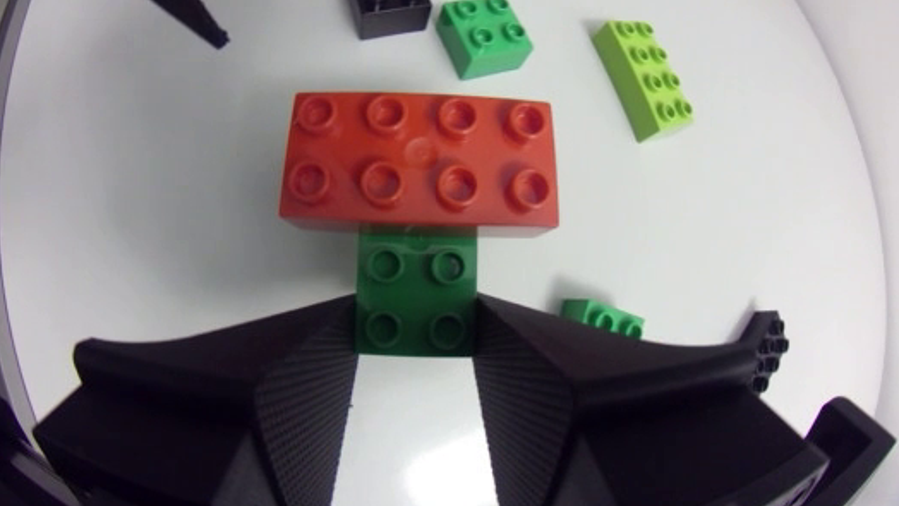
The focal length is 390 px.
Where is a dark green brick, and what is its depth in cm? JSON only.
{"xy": [421, 283], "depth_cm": 9.7}
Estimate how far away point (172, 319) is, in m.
0.12
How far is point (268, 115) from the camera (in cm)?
15.0
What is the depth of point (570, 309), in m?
0.14
